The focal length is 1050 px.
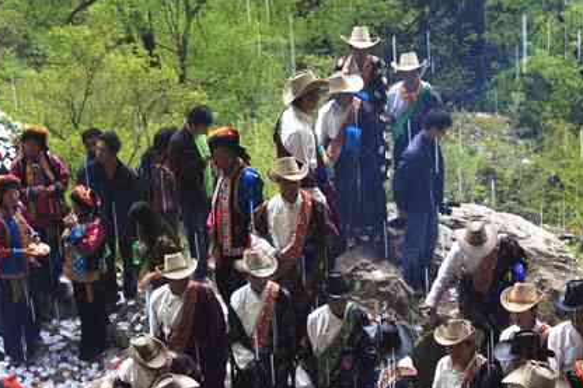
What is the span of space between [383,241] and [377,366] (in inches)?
120

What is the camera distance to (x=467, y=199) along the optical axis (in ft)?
57.6

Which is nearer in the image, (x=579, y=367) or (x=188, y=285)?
(x=579, y=367)

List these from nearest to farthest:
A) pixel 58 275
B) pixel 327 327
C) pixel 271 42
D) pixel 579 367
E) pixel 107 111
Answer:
pixel 579 367
pixel 327 327
pixel 58 275
pixel 107 111
pixel 271 42

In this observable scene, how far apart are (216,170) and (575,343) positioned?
3.64 m

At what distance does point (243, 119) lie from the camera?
748 inches

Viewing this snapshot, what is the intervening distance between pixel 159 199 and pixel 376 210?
6.97 feet

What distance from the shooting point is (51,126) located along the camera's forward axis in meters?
15.4

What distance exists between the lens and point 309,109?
8.88m

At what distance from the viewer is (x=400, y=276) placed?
9924 mm

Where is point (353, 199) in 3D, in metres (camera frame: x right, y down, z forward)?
(0.61, 0.06, 10.21)

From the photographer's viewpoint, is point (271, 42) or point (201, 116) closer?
point (201, 116)

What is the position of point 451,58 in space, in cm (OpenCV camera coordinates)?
(341, -288, 2235)

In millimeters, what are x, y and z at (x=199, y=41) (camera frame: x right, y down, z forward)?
(-1599, -2702, 19352)

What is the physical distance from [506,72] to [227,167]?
12.9 meters

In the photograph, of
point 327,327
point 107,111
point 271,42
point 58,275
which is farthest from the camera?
point 271,42

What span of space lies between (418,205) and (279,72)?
11.0 meters

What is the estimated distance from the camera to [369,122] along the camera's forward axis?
997 cm

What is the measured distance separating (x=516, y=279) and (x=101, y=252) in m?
4.67

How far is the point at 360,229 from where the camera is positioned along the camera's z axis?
1041 centimetres

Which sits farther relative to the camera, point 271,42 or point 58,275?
point 271,42

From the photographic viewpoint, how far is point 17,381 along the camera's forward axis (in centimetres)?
1092

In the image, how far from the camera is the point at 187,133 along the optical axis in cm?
1021
